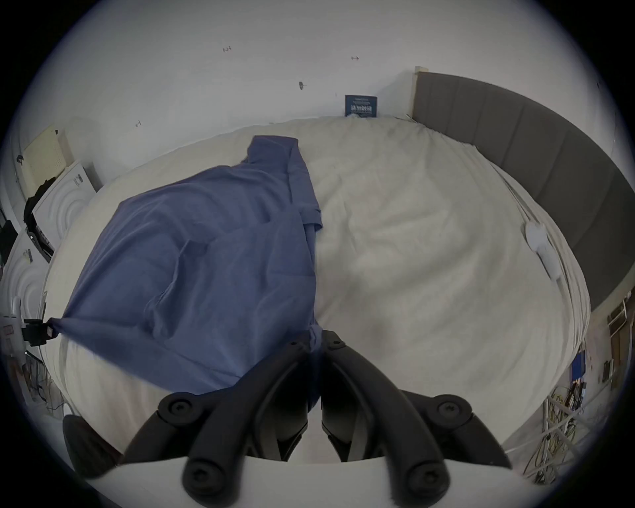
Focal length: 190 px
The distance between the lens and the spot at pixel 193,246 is 20.7 cm.
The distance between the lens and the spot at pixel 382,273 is 20.5 cm.
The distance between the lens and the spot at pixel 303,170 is 28.9 cm.
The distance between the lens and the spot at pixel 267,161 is 31.5 cm.
